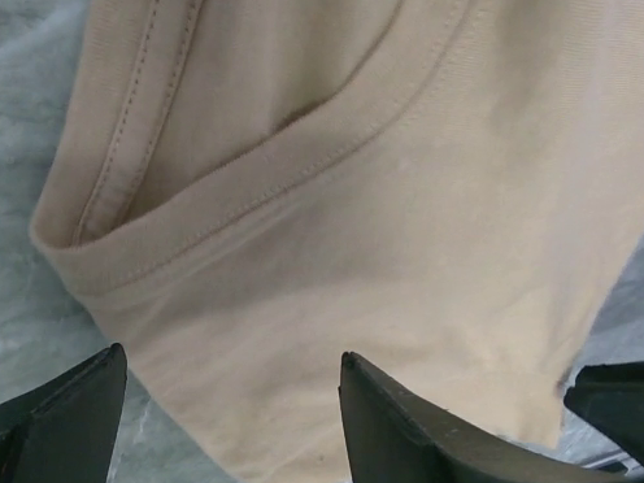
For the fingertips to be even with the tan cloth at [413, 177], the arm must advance 2 inches.
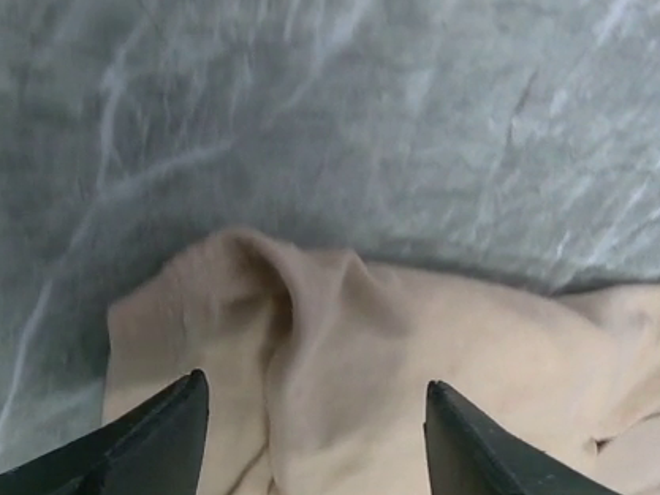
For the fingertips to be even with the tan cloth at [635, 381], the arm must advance 4 inches.
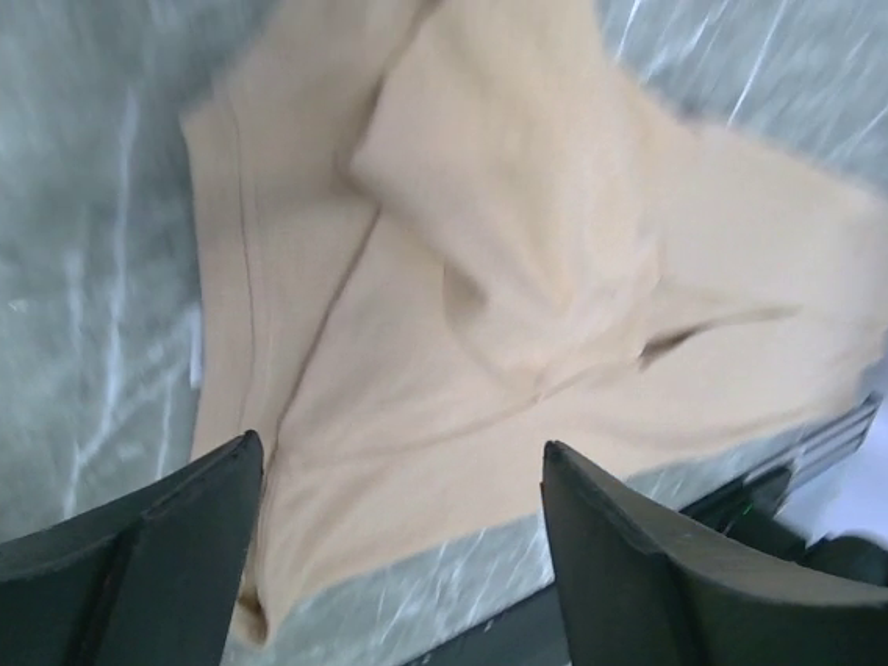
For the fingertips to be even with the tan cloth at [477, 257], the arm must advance 5 inches.
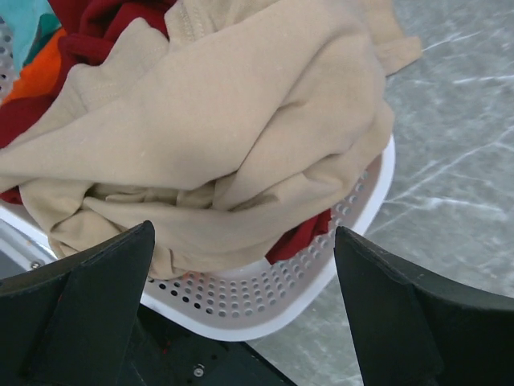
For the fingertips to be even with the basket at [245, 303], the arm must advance 1 inch.
